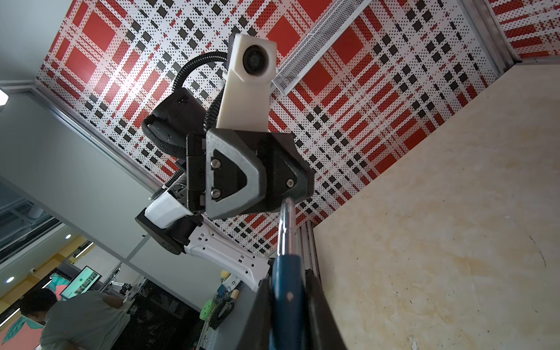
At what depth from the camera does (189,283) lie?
0.999 m

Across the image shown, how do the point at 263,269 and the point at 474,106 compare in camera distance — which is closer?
the point at 263,269

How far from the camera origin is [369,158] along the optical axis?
730mm

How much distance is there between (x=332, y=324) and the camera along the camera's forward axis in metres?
0.068

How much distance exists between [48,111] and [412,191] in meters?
1.085

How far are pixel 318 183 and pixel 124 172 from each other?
2.262 feet

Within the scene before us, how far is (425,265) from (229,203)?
42.2cm

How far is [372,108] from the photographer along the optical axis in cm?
66.9

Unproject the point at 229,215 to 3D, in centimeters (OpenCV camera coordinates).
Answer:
(-3.6, 2.7, 16.0)

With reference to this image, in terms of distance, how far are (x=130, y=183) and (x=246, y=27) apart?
645mm

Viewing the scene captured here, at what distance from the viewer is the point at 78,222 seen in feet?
2.889

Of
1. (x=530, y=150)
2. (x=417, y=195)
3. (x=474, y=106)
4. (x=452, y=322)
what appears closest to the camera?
(x=452, y=322)

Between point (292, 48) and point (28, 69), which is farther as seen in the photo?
point (28, 69)

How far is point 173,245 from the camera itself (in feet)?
1.565

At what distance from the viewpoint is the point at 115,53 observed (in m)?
0.633

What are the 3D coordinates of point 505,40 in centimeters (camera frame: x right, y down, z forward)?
(60.5, -33.8, 55.8)

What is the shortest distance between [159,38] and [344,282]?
0.786 meters

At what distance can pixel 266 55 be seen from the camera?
0.174 m

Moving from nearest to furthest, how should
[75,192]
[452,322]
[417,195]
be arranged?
[452,322]
[417,195]
[75,192]

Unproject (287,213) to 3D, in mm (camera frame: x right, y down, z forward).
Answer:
(4, 18, 108)

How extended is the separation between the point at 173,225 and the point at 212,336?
53.7cm

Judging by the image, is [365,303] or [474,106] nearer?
[365,303]

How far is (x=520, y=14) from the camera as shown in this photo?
488 mm
